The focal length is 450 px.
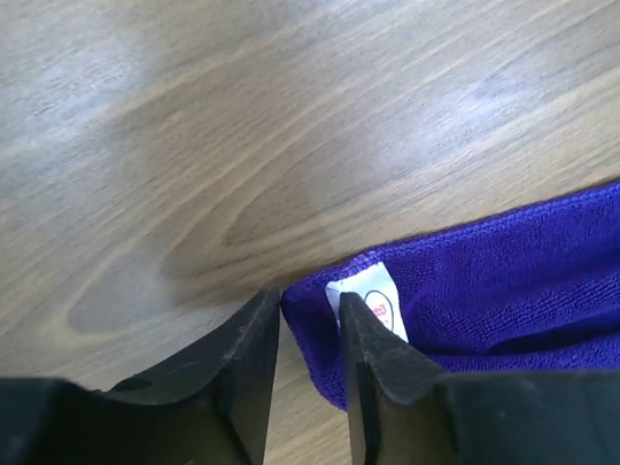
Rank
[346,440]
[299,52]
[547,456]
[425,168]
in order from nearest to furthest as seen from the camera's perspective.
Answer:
1. [547,456]
2. [299,52]
3. [425,168]
4. [346,440]

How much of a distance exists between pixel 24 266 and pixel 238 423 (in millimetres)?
92

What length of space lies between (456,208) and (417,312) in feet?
0.136

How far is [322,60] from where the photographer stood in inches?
5.25

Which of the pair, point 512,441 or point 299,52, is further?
point 299,52

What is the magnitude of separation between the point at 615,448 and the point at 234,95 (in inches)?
4.85

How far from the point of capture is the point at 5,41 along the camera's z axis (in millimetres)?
115

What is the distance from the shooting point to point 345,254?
159 millimetres

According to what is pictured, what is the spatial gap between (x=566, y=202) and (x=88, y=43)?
169mm

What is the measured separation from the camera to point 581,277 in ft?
0.560

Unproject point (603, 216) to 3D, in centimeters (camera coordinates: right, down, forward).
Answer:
(11.7, -0.6, 17.4)

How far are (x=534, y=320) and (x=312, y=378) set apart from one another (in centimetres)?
8.7

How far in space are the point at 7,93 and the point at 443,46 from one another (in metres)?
0.123

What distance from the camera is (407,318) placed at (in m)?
0.168

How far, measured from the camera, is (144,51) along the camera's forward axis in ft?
0.402

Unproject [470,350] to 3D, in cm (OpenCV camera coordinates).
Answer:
(6.1, 4.5, 16.8)

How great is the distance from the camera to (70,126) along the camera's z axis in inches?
4.93

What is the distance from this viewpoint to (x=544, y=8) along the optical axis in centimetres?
14.2

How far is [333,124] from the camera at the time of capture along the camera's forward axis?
0.463ft

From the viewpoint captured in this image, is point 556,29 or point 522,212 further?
point 522,212

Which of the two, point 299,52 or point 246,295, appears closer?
point 299,52

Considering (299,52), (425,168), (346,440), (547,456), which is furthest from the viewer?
(346,440)

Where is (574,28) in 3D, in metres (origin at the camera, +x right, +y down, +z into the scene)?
(0.088, -0.068, 0.147)
